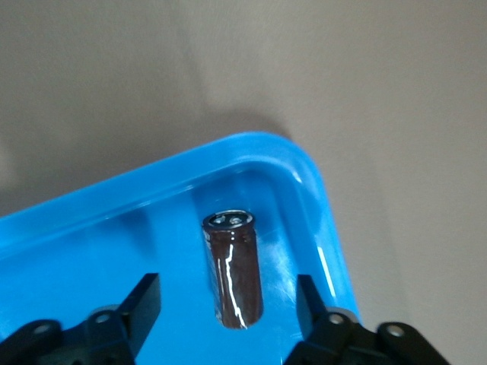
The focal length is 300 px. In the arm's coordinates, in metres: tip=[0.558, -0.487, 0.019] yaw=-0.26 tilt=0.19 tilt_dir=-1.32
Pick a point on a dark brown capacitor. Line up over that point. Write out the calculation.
Dark brown capacitor: at (232, 274)
Going straight down, the gripper lands at: (227, 297)
Error right in the picture ≈ 0.003 m
Error up in the picture ≈ 0.015 m
Picture right, in the arm's axes = (cos(yaw), sin(yaw)) = (cos(-0.26), sin(-0.26)) = (0.966, -0.257)
Picture up, in the arm's axes = (-sin(yaw), cos(yaw)) = (0.257, 0.966)
Move = error right * picture right + error up * picture up = 0.003 * (0.966, -0.257) + 0.015 * (0.257, 0.966) = (0.007, 0.014) m
Goal = tip + move = (0.558, -0.487) + (0.007, 0.014) = (0.565, -0.473) m
Distance to move = sqrt(0.007^2 + 0.014^2) = 0.016 m
Lined up to begin with (within 0.02 m)? 0.016 < 0.02, so yes
